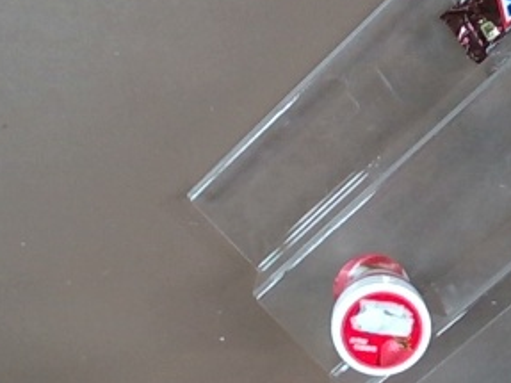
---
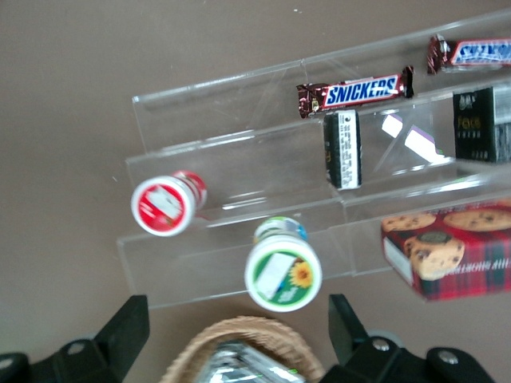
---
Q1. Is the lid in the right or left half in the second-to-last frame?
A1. right

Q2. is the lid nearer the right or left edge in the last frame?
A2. left

